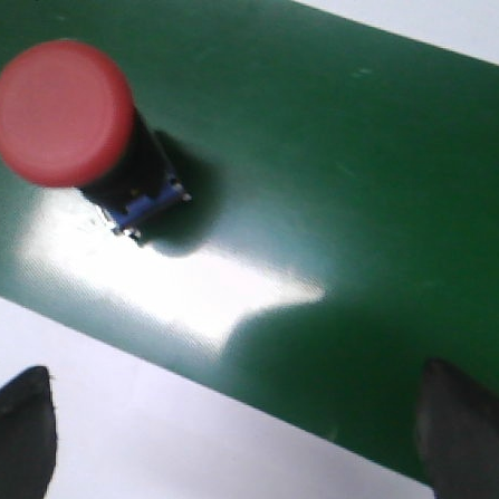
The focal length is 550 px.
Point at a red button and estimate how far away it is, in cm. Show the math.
Pixel: (60, 112)
Opposite edges: (61, 40), (61, 186)
Apparent size = 186 - 40 = 146 px
True size ~ 3.6 cm
Distance = focal length * true size / apparent size = 550 * 3.6 / 146 = 13.6 cm
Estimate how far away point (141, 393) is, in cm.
27.3
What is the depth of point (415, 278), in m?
0.199
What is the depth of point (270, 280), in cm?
20.4
